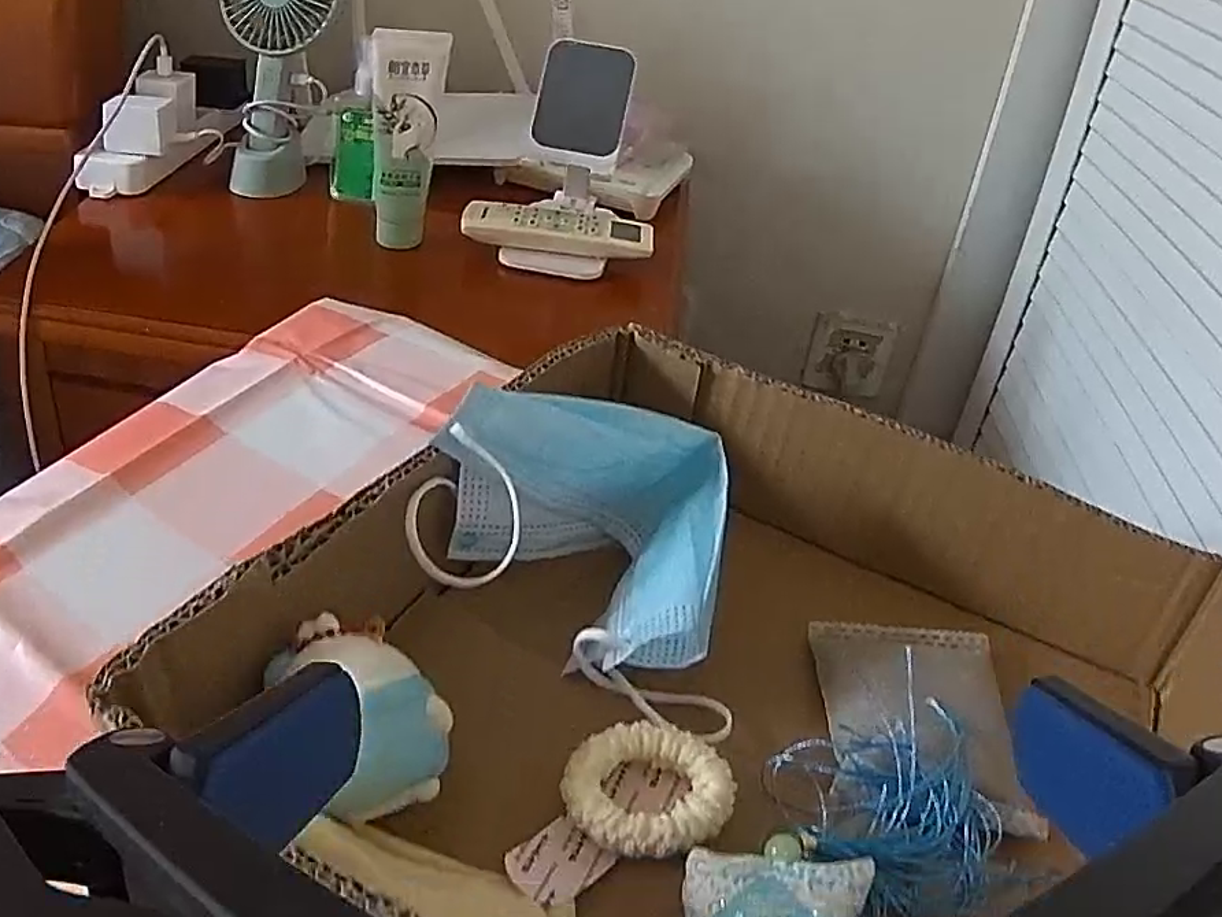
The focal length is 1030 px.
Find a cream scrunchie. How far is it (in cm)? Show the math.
Pixel: (697, 817)
Edges: (560, 789), (734, 789)
Size in pixels = 734 - 560 = 174 px
Actual size ≈ 4.8 cm
Distance = focal length * actual size / size in pixels = 1030 * 4.8 / 174 = 28.4 cm
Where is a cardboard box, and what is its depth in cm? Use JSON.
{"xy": [858, 520], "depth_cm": 38.6}
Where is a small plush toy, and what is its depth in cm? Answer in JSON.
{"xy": [400, 768], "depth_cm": 24.1}
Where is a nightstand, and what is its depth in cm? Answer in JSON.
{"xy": [150, 285], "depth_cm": 61.4}
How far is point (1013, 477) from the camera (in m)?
0.352
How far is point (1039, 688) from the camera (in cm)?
12.9
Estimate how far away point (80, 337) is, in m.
0.576
